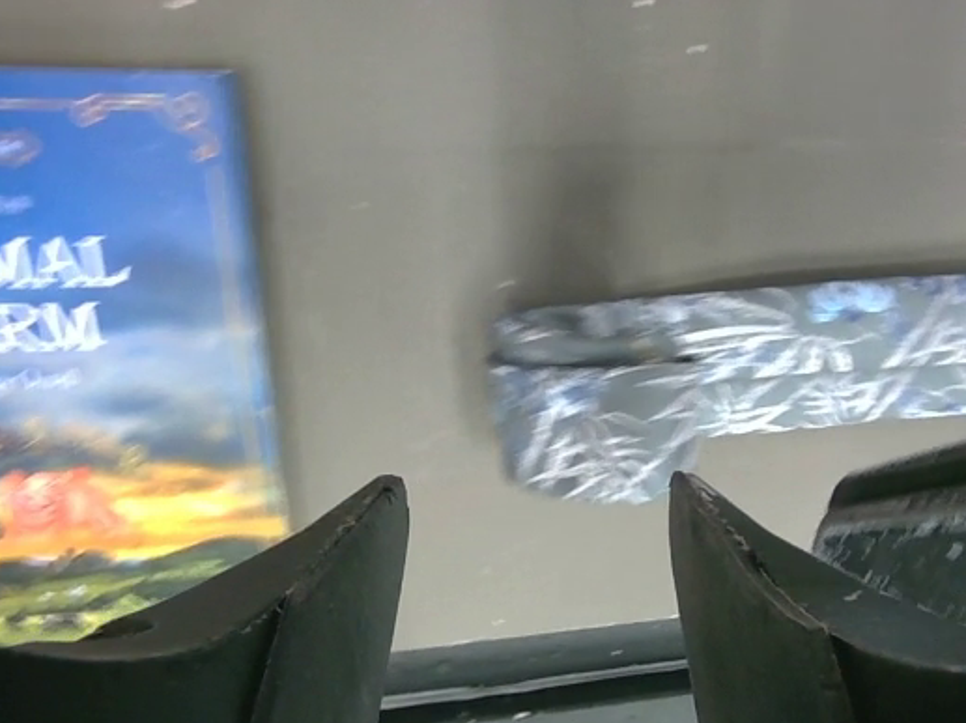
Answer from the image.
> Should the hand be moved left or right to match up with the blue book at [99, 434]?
Left for the blue book at [99, 434].
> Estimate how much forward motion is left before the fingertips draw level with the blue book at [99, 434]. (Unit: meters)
Still 0.054 meters.
